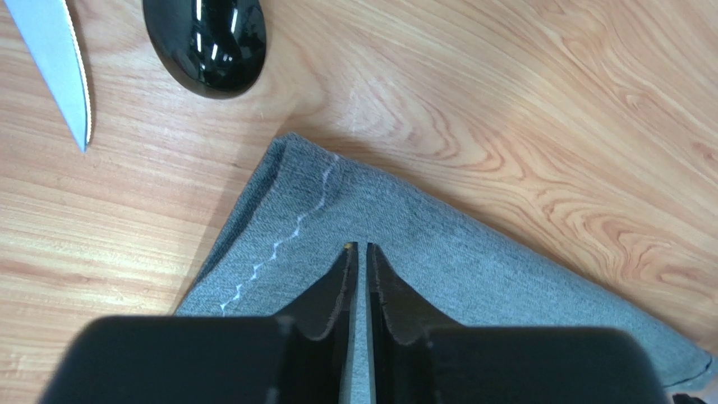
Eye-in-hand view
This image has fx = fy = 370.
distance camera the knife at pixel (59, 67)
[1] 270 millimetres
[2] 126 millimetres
2
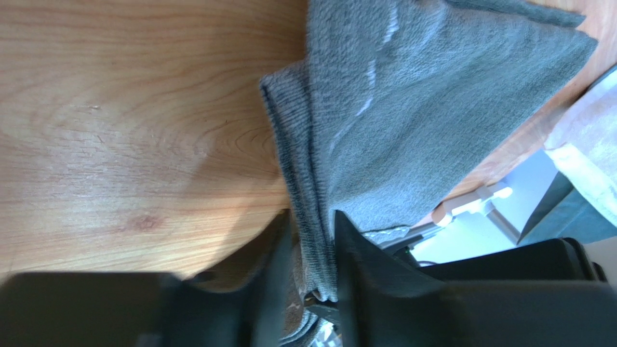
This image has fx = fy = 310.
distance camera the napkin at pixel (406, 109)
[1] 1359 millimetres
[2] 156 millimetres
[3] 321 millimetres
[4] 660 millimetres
2
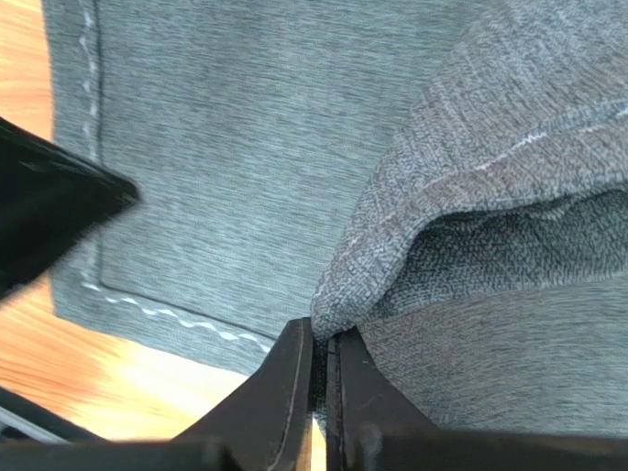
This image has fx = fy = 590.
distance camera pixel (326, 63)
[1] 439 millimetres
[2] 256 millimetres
2
